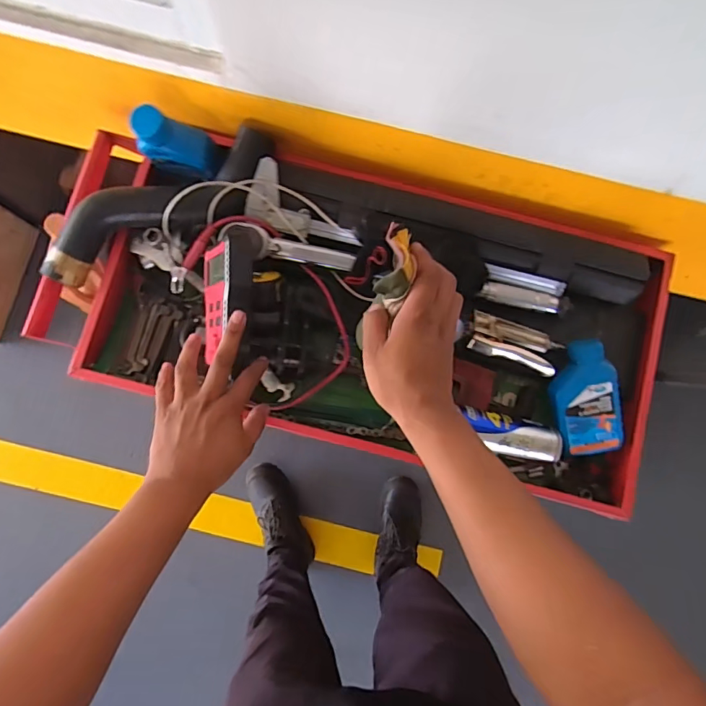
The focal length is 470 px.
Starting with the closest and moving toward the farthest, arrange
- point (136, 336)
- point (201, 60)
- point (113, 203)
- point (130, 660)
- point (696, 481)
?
1. point (201, 60)
2. point (113, 203)
3. point (136, 336)
4. point (130, 660)
5. point (696, 481)

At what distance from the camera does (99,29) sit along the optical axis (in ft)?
1.635

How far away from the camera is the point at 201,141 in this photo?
563mm

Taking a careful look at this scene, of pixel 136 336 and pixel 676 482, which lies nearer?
pixel 136 336

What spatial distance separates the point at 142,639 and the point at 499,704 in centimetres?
103.4

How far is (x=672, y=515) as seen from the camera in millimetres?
1698

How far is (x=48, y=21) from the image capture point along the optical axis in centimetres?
49.3

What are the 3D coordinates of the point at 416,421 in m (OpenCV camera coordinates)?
(0.054, 0.058, 0.399)

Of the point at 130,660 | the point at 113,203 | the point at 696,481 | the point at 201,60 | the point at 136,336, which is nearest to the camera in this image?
the point at 201,60

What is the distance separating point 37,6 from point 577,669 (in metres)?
0.760

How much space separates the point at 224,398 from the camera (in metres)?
0.474

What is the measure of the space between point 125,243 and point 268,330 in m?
0.210

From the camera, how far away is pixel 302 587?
39.37 inches

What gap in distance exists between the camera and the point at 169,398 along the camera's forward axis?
18.67 inches

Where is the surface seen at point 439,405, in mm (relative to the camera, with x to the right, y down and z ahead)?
(73, 44, 398)

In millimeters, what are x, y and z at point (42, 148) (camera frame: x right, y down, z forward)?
(-792, -521, 1198)

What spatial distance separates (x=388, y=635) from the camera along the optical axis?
2.401 feet

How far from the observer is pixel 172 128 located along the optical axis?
52.9 centimetres

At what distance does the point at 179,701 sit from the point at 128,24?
1358 mm

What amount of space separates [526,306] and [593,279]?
0.085 m

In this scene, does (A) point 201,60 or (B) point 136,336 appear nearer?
(A) point 201,60

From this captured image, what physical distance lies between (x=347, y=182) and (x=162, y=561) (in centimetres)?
44.3

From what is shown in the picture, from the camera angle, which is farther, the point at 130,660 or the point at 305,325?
the point at 130,660
